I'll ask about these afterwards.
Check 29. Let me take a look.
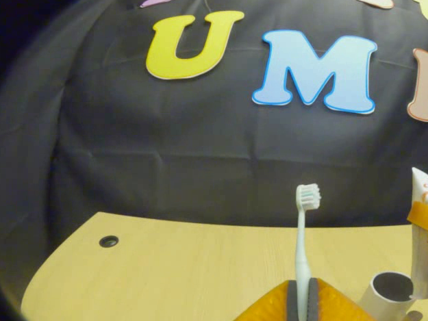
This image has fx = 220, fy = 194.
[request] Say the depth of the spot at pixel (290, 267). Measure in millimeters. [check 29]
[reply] 415
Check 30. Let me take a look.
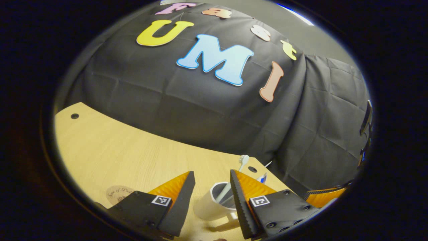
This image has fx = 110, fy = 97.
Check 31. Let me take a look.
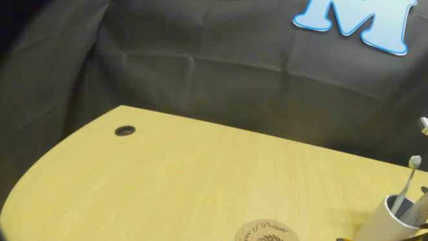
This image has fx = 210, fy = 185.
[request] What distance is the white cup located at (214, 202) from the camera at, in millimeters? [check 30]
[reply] 142
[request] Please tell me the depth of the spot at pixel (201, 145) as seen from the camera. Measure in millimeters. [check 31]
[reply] 534
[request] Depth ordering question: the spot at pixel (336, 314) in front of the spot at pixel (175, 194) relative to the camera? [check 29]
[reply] Yes
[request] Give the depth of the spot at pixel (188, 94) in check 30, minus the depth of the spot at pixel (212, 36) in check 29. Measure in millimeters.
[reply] -123
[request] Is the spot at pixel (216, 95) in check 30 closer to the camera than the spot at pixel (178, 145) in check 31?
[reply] No
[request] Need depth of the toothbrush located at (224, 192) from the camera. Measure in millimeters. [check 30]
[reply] 171
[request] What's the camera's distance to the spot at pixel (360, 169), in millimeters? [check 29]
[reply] 627
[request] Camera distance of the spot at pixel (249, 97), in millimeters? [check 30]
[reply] 652
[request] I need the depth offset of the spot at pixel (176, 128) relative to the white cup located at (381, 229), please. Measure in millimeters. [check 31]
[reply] 442
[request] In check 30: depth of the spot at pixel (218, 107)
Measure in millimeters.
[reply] 625
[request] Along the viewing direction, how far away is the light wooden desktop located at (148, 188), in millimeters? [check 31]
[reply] 362
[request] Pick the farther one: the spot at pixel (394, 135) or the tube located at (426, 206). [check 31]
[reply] spot at pixel (394, 135)
